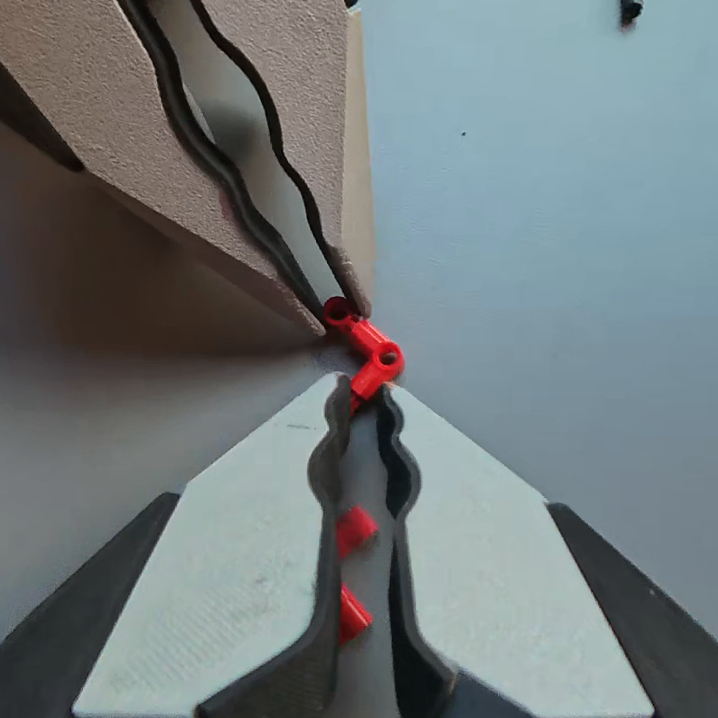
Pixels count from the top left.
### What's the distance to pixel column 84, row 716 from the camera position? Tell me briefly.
Pixel column 84, row 716 lies at roughly 5.9 cm from the camera.

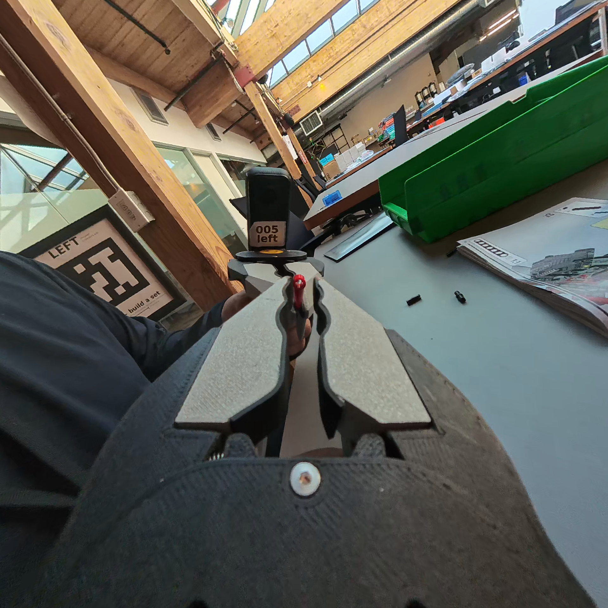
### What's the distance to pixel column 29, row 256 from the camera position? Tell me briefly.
Pixel column 29, row 256 lies at roughly 60.9 cm from the camera.

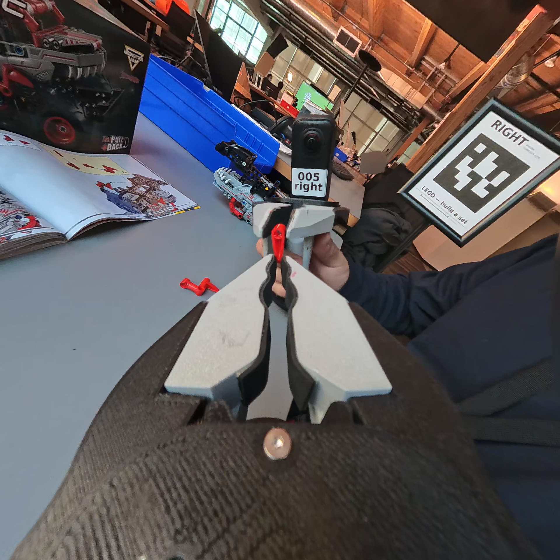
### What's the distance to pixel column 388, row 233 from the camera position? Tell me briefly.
Pixel column 388, row 233 lies at roughly 119.4 cm from the camera.

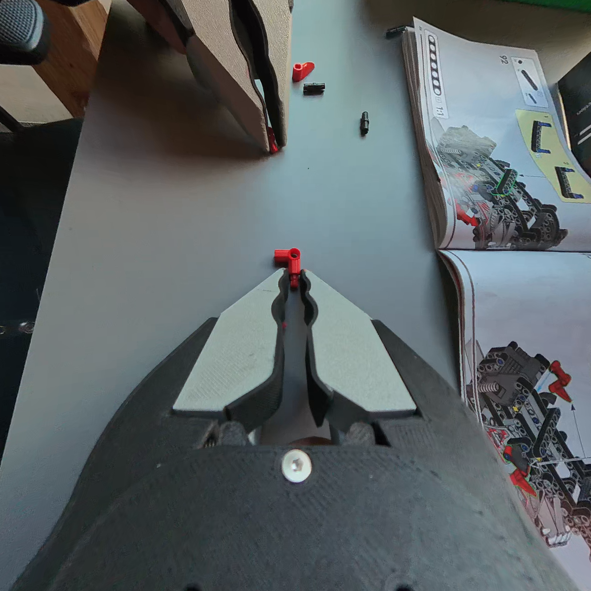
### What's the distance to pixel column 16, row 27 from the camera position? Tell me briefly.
Pixel column 16, row 27 lies at roughly 21.1 cm from the camera.

